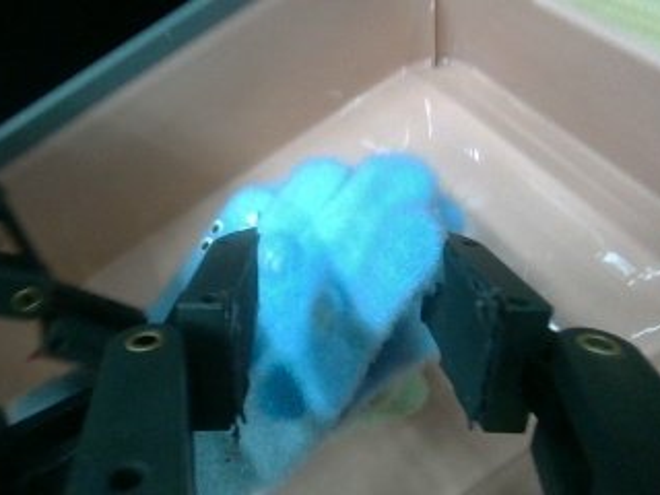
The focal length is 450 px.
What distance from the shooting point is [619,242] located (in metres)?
0.18

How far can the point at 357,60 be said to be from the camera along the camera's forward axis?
0.22 metres

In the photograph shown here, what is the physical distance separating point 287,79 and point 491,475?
18.1cm

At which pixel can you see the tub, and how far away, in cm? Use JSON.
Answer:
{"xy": [543, 133], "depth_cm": 20.7}

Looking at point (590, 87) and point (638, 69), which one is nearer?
point (638, 69)

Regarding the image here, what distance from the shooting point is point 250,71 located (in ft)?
0.64

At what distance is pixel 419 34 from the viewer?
0.749 ft

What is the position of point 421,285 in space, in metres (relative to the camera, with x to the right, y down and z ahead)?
(0.020, 0.008, 0.098)

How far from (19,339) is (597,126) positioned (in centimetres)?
25.7

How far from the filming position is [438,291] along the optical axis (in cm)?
9.8

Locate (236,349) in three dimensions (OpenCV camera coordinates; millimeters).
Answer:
(-16, 18, 76)

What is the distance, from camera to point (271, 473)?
11.6 cm

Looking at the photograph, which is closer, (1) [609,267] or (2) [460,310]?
(2) [460,310]

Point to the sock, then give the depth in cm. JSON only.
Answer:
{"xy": [347, 279], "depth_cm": 12.4}

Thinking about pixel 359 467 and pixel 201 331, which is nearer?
pixel 201 331

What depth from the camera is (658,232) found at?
179 millimetres

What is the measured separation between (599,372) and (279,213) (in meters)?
0.10

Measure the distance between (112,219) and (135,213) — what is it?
0.01m

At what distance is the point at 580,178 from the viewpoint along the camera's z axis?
0.637ft
